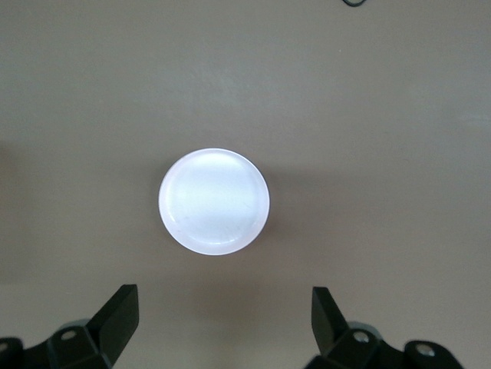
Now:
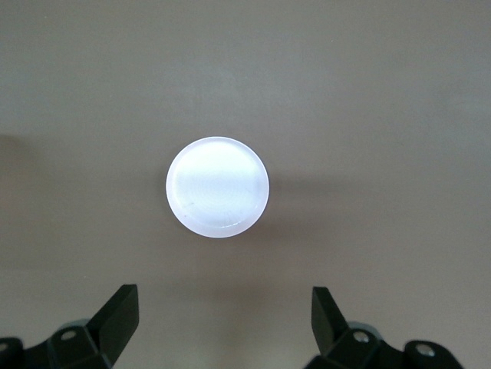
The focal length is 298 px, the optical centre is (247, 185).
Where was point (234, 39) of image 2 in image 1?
[236, 44]
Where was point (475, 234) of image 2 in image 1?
[478, 255]
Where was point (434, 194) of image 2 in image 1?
[439, 214]
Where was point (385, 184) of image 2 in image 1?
[389, 201]
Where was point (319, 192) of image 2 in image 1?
[321, 209]
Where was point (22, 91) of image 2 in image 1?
[1, 91]
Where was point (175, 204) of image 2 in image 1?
[168, 219]
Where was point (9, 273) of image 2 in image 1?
out of view
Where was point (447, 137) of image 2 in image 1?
[455, 155]
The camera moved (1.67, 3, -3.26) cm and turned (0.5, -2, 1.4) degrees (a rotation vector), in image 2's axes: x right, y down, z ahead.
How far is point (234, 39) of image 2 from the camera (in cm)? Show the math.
Same point in image 1: (236, 44)
Lens distortion: small
Corrected for the turn = (236, 44) rotated by (-0.5, 2, -1.4) degrees = (243, 47)
Parallax in x = 243 - 234 = 9 px, too small to triangulate
Estimated depth ≈ 50.7 cm
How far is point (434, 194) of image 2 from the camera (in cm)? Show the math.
Same point in image 1: (439, 214)
Lens distortion: small
Corrected for the turn = (439, 214) rotated by (-0.5, 2, -1.4) degrees = (455, 212)
Parallax in x = 455 - 434 = 21 px
Pixels from centre = 455 - 247 = 208 px
Depth = (focal length × move right - pixels from centre × move ahead) / parallax = (298 × 1.67 - 208 × (-3.26)) / 21 = (497.66 - (-678.08)) / 21 = 1175.74 / 21 = 56.0 cm
